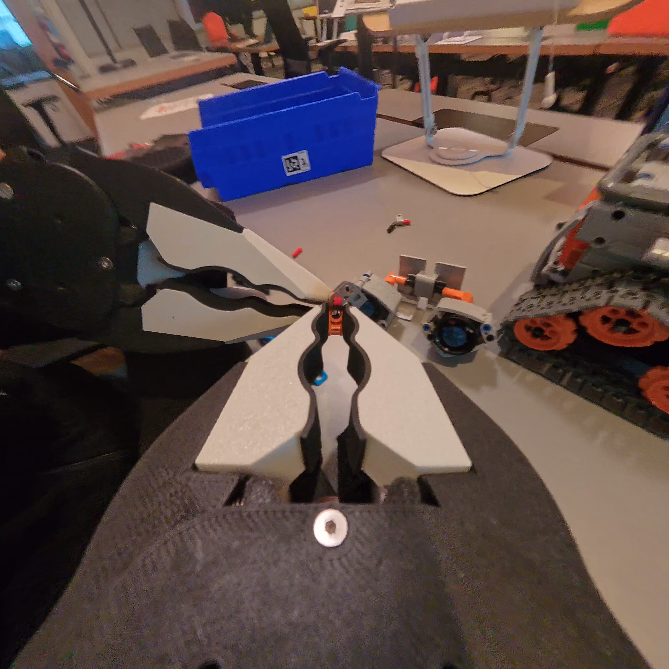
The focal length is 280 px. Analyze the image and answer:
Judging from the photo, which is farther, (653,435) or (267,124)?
(267,124)

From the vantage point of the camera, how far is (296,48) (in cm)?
213.2

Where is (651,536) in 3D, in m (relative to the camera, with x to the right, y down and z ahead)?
(0.165, 0.105, 0.146)

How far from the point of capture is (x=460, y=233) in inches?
12.98

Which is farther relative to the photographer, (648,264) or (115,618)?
(648,264)

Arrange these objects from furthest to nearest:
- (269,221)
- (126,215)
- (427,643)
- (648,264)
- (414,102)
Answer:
(414,102) → (269,221) → (648,264) → (126,215) → (427,643)

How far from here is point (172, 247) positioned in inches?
5.21

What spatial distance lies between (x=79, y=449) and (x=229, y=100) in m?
0.609

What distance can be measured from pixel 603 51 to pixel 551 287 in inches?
68.21

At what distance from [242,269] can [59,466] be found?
211 mm

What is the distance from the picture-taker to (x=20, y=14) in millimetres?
2893

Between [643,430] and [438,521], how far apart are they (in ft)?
0.718

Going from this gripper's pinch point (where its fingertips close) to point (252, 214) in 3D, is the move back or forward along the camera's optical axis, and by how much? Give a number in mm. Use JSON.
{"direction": "forward", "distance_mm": 278}

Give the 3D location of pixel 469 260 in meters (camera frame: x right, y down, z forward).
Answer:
(0.144, -0.079, 0.299)

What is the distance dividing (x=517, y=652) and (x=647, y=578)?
18.0 cm

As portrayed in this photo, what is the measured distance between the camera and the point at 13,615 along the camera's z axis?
0.497ft

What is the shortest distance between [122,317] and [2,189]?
64 millimetres

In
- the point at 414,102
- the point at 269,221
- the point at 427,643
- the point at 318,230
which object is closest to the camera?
the point at 427,643

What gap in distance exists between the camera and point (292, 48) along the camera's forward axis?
2172mm

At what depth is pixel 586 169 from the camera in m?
0.378

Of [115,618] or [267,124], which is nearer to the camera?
[115,618]

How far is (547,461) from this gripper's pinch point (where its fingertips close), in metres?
0.163

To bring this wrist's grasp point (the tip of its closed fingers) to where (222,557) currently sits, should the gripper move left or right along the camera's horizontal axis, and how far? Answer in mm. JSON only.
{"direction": "left", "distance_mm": 19}

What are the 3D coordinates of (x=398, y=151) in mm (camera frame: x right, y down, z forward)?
(114, -323, 496)

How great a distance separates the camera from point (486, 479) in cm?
6.1

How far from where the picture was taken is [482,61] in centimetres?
157.5

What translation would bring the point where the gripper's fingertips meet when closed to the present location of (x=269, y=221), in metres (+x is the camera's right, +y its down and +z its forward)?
(-0.096, -0.149, 0.257)
